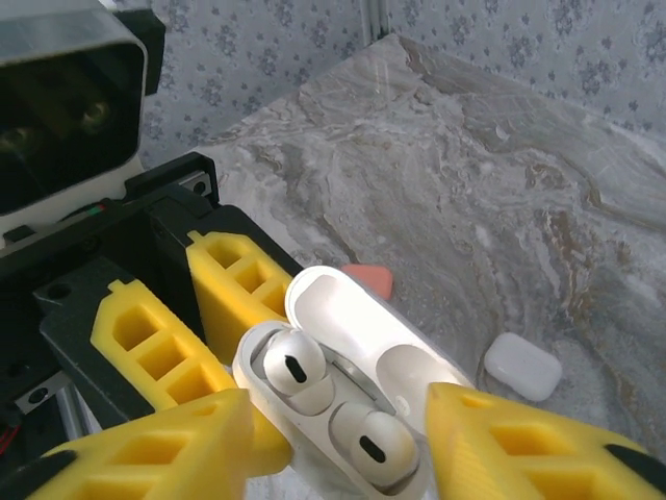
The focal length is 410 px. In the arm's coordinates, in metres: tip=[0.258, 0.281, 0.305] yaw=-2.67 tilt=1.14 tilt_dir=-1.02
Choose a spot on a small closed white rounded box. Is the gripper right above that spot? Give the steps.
Small closed white rounded box: at (522, 365)
Going straight down, the gripper lands at: (343, 414)
Offset right in the image ≈ 0.119 m
Offset up in the image ≈ 0.112 m
Image right, in the arm's axes = (cos(yaw), sin(yaw)) = (cos(-2.67), sin(-2.67)) = (-0.891, -0.454)
Image up, in the arm's axes = (-sin(yaw), cos(yaw)) = (0.454, -0.891)
Move = offset right × image right + offset up × image up = 0.119 × (-0.891, -0.454) + 0.112 × (0.454, -0.891) = (-0.055, -0.154) m
New position = tip + move = (0.258, 0.281) + (-0.055, -0.154) = (0.203, 0.127) m
Distance to move = √((-0.055)² + (-0.154)²) = 0.164 m
Lined up (within 0.02 m)? 0.164 ≥ 0.02, so no
